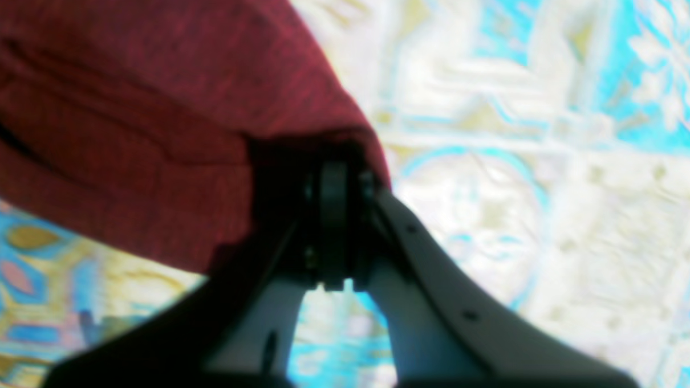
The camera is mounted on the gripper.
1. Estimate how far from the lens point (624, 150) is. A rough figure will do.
5 inches
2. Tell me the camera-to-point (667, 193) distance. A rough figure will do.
5 inches
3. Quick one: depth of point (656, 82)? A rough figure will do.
5 inches
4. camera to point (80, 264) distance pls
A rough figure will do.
4 inches
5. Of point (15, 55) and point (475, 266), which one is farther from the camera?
point (475, 266)
